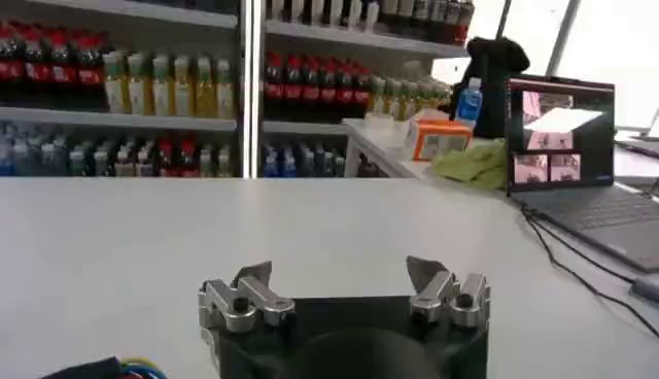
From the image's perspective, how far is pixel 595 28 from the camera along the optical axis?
216.6 centimetres

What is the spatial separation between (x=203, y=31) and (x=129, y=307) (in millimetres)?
1449

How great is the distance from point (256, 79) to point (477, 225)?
35.16 inches

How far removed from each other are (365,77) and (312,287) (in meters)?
1.176

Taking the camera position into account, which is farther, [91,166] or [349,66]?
[349,66]

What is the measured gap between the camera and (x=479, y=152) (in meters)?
0.746

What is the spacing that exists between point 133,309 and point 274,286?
13.2 cm

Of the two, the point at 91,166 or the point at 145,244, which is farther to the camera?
the point at 91,166

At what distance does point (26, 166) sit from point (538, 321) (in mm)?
1508

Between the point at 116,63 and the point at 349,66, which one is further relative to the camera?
the point at 349,66

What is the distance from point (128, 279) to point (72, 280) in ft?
0.164

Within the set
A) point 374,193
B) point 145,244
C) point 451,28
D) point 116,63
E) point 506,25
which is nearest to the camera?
point 145,244

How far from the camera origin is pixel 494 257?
473 mm

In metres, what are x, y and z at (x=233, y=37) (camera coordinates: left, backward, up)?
(0.444, -1.499, 0.699)

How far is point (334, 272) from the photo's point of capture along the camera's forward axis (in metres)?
0.399

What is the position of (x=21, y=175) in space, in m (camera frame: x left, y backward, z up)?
(1.068, -1.153, 0.070)

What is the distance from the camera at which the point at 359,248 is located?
1.487 ft

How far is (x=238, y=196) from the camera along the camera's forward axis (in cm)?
54.9

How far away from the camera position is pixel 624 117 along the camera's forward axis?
8.166 feet

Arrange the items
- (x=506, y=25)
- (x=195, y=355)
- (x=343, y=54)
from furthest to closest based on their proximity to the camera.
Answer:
(x=506, y=25)
(x=343, y=54)
(x=195, y=355)

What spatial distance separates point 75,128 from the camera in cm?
134.4

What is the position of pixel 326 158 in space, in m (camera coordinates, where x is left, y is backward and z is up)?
(0.028, -1.440, 0.159)

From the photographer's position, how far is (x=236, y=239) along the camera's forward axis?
1.426ft
